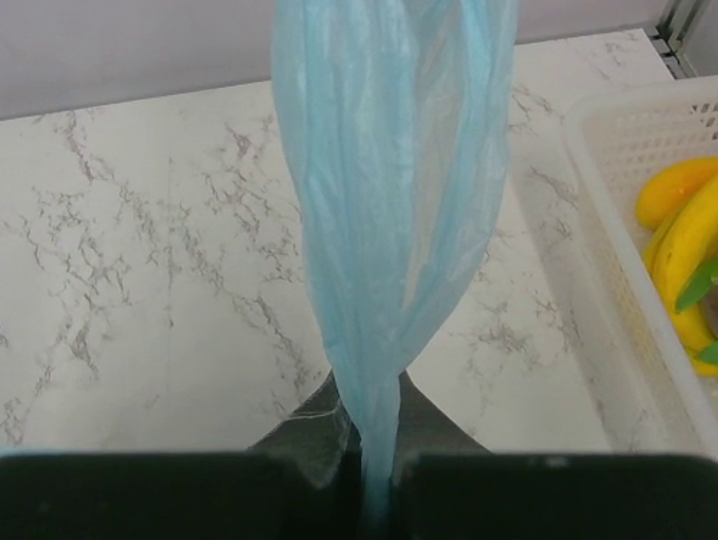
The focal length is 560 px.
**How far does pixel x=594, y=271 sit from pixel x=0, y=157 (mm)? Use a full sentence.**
Taking depth into account, pixel x=0, y=157 and pixel x=594, y=271 are 570 mm apart.

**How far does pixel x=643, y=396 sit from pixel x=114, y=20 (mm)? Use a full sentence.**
Taking depth into account, pixel x=114, y=20 and pixel x=643, y=396 are 567 mm apart.

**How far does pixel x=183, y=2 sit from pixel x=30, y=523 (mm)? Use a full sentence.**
Taking depth into account, pixel x=30, y=523 and pixel x=183, y=2 are 585 mm apart.

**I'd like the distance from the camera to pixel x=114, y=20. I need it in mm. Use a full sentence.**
The camera sees pixel x=114, y=20 at a depth of 537 mm.

